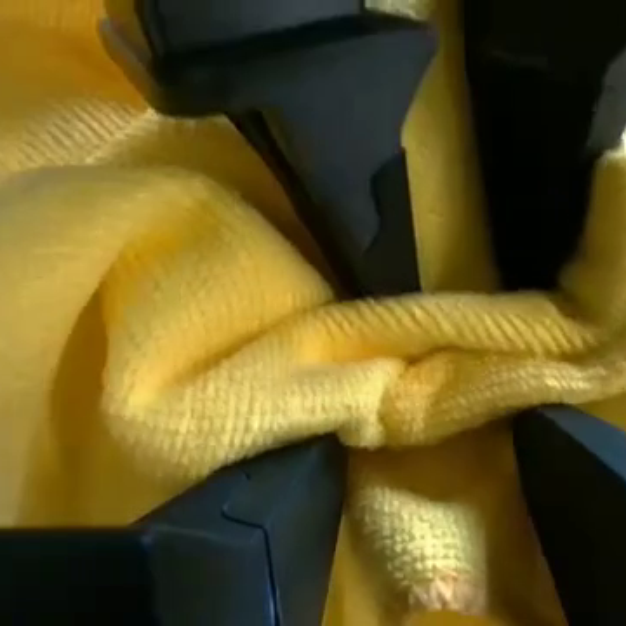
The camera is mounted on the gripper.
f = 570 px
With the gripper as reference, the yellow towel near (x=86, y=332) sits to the left.
